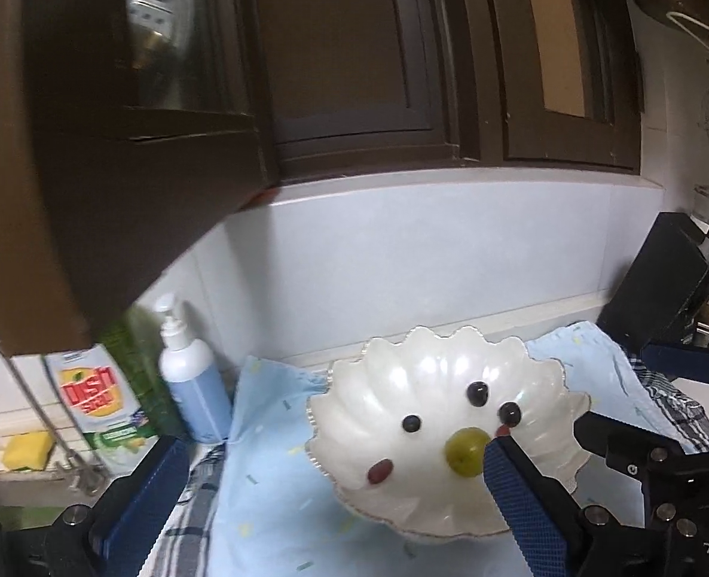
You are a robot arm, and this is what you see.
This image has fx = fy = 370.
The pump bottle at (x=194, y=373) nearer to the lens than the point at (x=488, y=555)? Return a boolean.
false
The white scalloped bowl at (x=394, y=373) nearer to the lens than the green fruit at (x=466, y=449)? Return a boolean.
false
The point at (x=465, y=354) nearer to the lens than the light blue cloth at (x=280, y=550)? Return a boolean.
false
